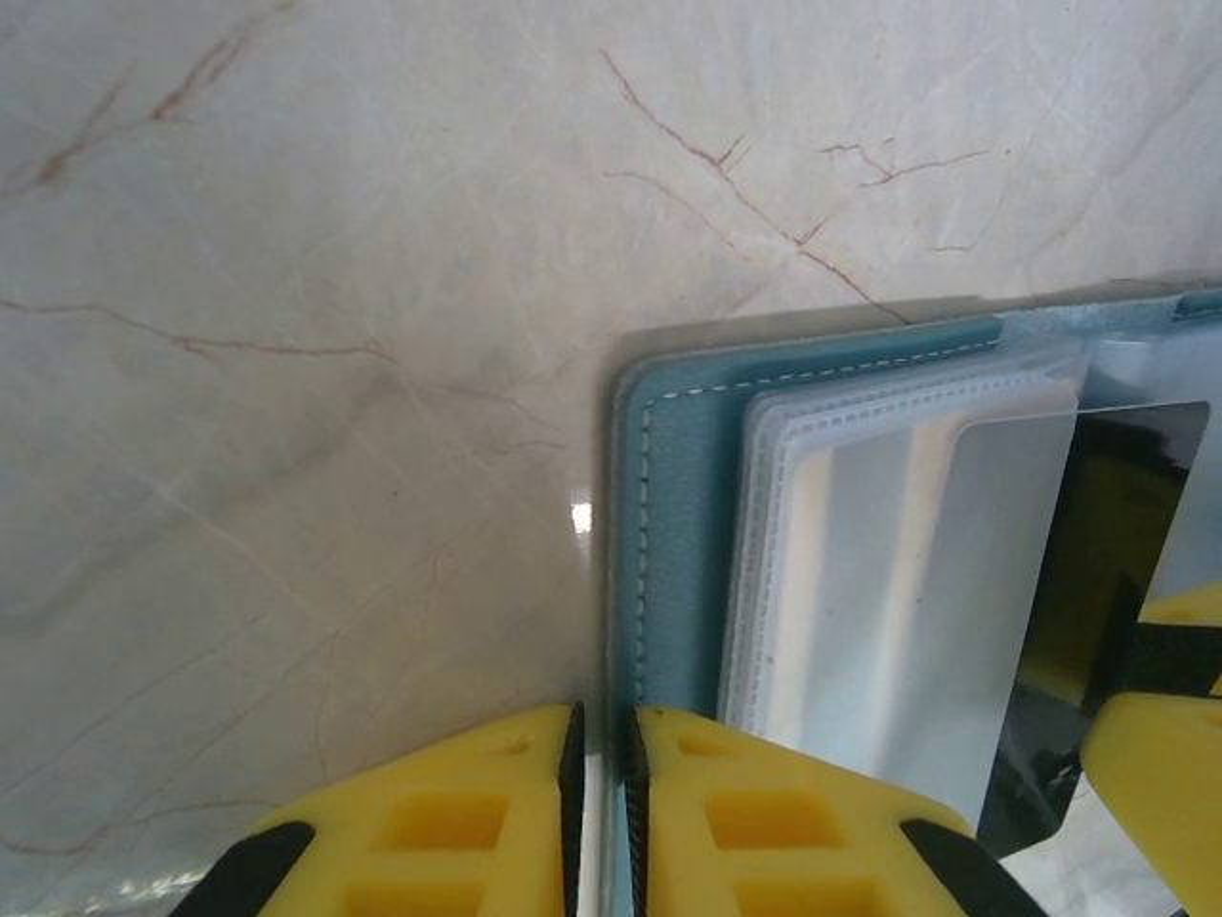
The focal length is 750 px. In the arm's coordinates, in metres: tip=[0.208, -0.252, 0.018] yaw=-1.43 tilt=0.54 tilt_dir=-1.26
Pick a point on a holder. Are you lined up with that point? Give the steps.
Holder: pixel (669, 537)
Spot straight below the gripper: (603, 741)
Gap right in the picture ~ 0.007 m
Gap up in the picture ~ 0.028 m
Picture right, in the arm's axes = (cos(yaw), sin(yaw)) = (cos(-1.43), sin(-1.43)) = (0.140, -0.990)
Picture up, in the arm's axes = (-sin(yaw), cos(yaw)) = (0.990, 0.140)
Move = gap right * picture right + gap up * picture up = 0.007 * (0.140, -0.990) + 0.028 * (0.990, 0.140) = (0.029, -0.003) m
Goal = tip + move = (0.208, -0.252) + (0.029, -0.003) = (0.237, -0.255) m
Length of the move = sqrt(0.029**2 + (-0.003)**2) = 0.029 m
Lined up (within 0.02 m)? 0.029 >= 0.02, so no
